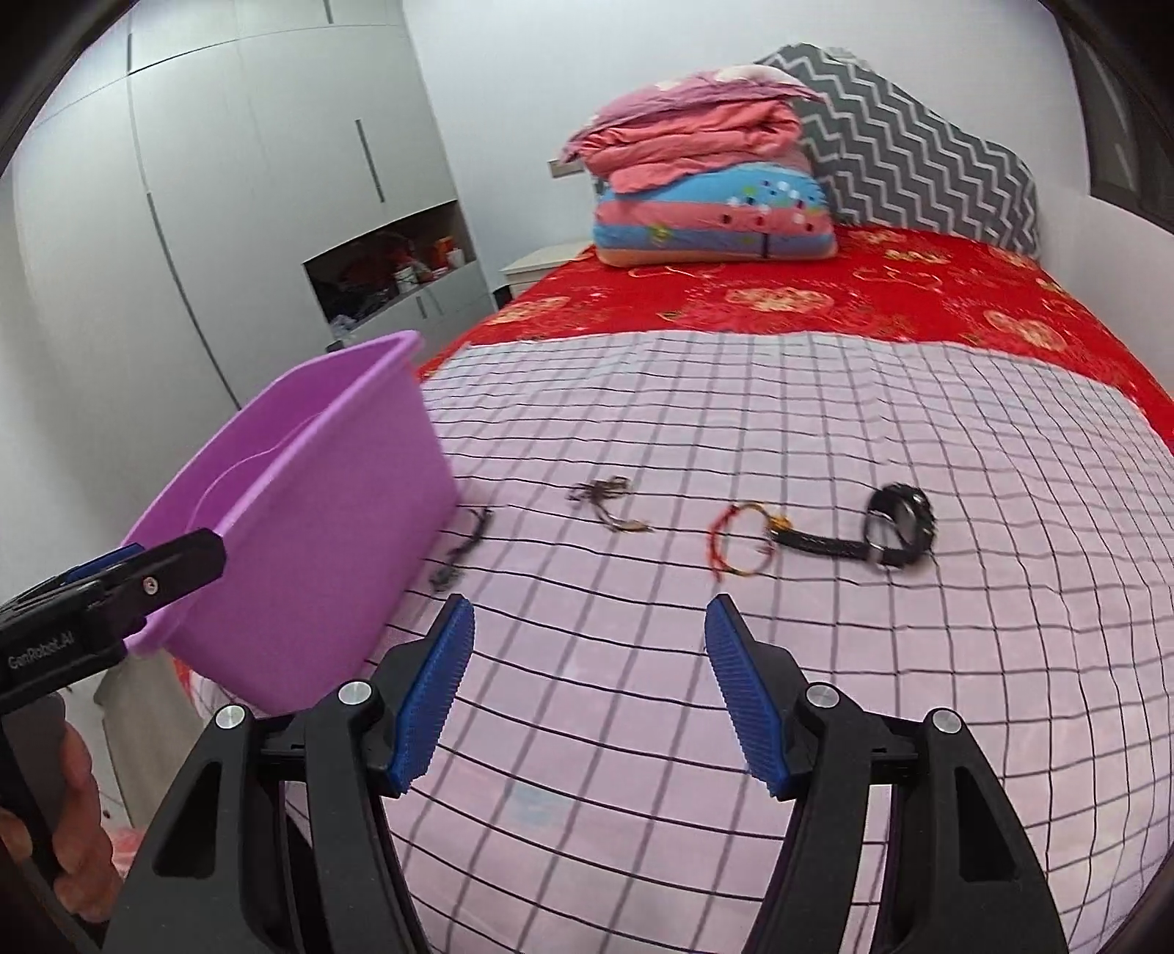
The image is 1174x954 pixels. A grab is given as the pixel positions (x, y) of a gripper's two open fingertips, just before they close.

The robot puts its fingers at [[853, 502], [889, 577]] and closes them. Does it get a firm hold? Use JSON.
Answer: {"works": true}

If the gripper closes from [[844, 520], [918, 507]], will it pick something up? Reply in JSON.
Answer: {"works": true}

